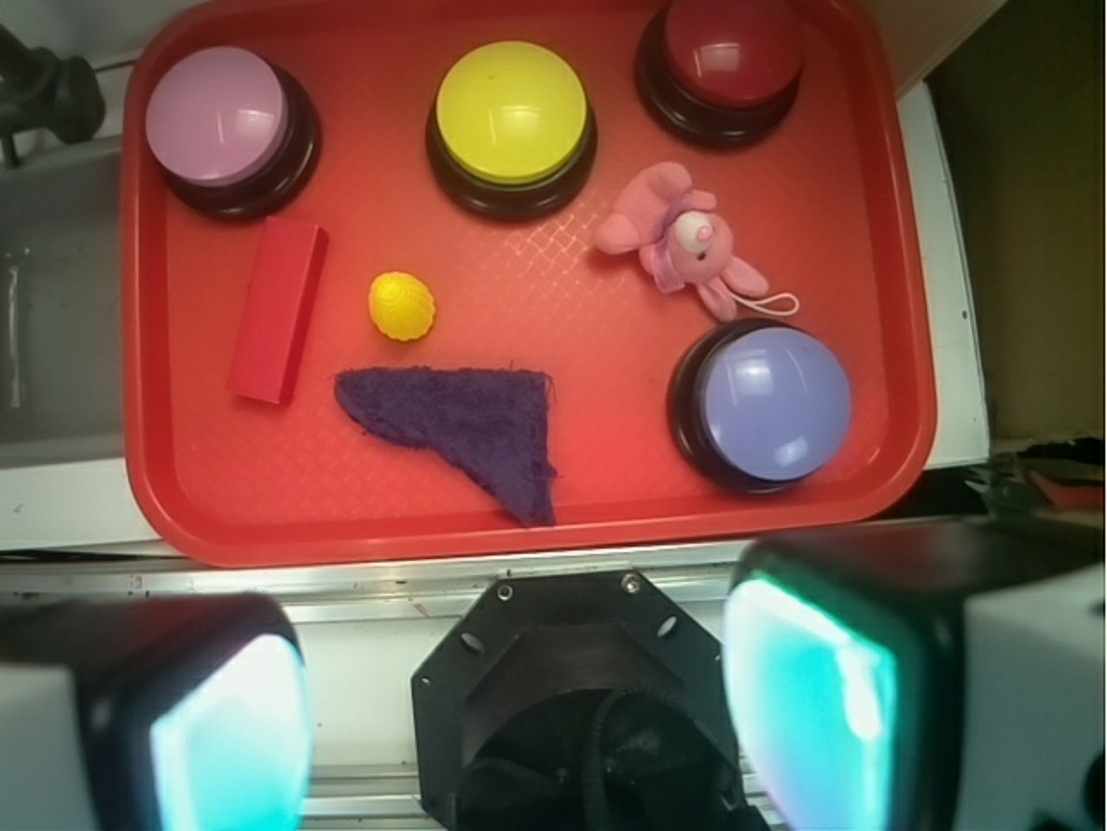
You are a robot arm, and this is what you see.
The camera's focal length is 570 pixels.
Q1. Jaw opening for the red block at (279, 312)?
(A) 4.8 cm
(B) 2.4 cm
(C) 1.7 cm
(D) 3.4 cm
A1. (D)

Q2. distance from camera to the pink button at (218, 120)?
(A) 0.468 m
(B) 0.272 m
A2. (B)

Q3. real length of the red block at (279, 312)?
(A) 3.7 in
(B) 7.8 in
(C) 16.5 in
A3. (A)

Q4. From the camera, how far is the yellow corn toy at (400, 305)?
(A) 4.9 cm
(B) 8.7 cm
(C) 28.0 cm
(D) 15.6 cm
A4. (C)

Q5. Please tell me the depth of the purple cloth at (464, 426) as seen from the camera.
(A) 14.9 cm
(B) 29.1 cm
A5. (B)

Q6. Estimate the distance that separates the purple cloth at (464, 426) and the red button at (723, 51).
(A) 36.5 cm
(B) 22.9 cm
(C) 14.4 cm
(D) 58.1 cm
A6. (B)

